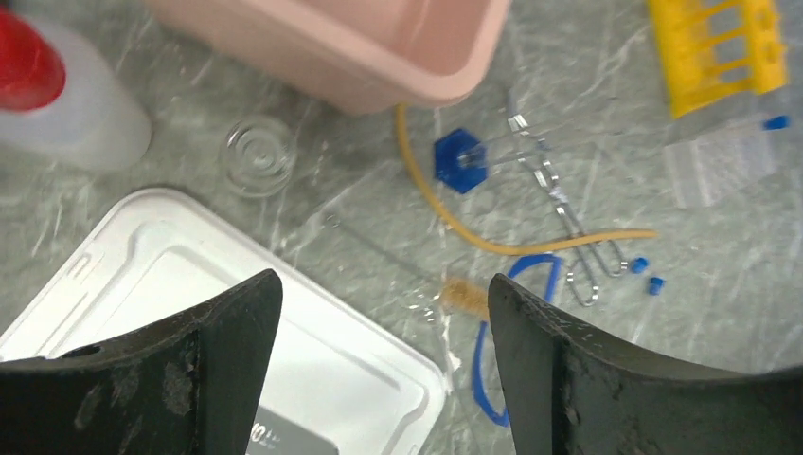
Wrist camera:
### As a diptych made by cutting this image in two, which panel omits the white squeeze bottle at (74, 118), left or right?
Right

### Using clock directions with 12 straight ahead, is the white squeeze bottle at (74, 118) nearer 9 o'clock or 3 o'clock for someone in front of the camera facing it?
3 o'clock

